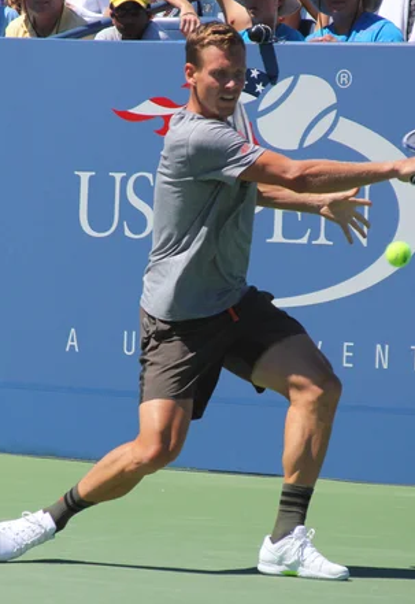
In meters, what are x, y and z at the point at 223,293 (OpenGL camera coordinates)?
(0.06, 0.03, -10.87)

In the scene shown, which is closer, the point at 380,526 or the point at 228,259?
the point at 228,259

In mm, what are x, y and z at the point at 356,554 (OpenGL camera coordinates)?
(578, -976, -11871)

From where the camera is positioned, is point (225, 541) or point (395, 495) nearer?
point (225, 541)

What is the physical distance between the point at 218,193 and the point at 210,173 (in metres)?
0.22

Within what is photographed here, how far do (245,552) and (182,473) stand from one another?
11.9 feet

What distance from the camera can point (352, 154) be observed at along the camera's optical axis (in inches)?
582

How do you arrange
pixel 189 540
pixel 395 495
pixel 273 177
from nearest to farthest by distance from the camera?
1. pixel 273 177
2. pixel 189 540
3. pixel 395 495

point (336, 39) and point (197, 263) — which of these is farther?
point (336, 39)

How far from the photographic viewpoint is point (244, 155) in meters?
10.3

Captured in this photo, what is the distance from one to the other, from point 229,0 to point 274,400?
2206mm

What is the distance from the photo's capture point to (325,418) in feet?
35.4

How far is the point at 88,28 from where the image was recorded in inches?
662

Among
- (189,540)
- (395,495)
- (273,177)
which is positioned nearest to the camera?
(273,177)

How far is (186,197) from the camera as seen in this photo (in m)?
10.7

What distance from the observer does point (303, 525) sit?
1090cm

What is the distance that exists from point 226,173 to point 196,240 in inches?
17.6

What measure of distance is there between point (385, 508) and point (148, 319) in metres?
3.07

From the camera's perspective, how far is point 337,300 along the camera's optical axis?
584 inches

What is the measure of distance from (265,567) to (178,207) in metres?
1.31

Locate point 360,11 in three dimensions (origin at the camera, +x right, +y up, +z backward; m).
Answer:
(0.77, 1.46, -15.46)

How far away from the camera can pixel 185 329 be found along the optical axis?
1088cm

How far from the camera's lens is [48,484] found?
14474mm
